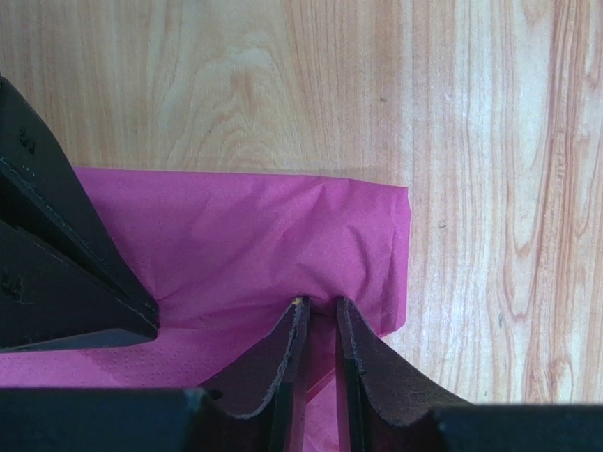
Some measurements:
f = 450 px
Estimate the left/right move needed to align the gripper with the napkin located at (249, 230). Left 0.024 metres.
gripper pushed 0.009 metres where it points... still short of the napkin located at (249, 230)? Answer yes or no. Yes.
